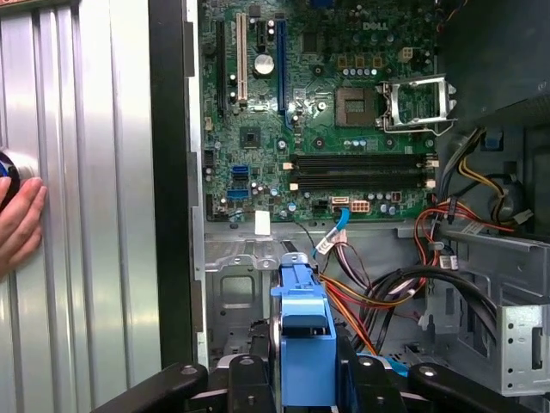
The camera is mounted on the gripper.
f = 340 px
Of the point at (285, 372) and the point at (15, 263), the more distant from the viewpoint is the point at (15, 263).
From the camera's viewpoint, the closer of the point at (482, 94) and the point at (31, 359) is the point at (482, 94).
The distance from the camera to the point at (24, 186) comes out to 13.4 in.
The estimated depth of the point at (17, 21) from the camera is 13.7 in.
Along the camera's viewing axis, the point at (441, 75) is 13.2 in out.
